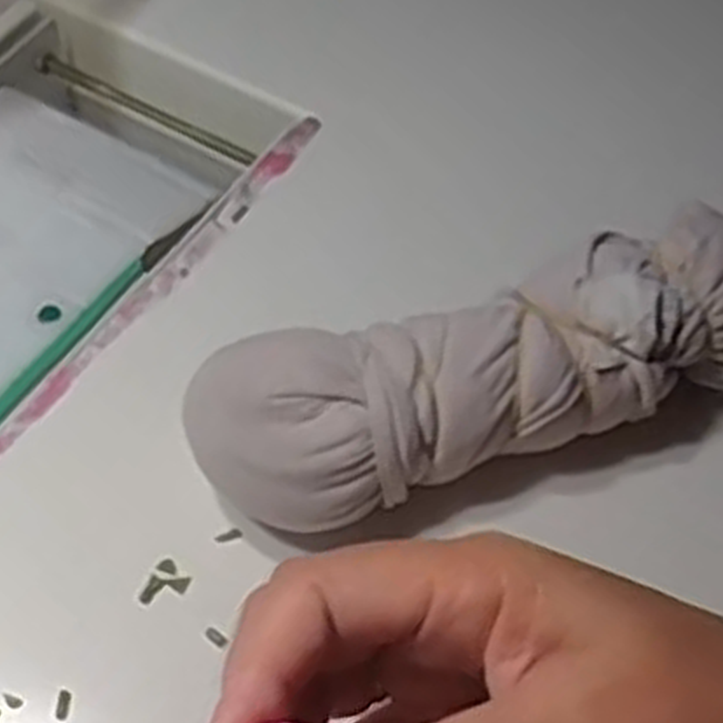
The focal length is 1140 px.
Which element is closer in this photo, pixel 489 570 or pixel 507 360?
pixel 489 570

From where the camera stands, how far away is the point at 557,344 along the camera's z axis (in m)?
0.360

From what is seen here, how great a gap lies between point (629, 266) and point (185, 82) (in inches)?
9.12

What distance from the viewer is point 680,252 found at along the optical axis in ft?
1.231

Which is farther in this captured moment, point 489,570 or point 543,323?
point 543,323

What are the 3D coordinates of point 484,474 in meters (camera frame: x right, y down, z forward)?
(0.040, 0.038, 0.381)

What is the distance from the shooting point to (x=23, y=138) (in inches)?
18.20

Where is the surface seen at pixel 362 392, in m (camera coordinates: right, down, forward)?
(0.000, 0.009, 0.341)

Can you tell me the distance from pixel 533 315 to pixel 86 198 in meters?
0.184

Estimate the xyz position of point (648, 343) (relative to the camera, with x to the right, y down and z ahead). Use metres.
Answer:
(0.086, -0.004, 0.363)

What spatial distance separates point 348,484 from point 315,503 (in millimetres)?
12

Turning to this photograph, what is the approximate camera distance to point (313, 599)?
233 mm

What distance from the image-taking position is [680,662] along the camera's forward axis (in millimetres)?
231

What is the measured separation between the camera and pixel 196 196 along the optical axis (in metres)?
0.456

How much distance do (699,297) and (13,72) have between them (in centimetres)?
31.5

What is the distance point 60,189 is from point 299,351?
0.154 metres

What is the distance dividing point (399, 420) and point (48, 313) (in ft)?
0.466

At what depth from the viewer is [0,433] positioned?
0.378 meters

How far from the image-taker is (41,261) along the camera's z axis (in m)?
0.416

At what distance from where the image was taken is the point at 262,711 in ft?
0.723
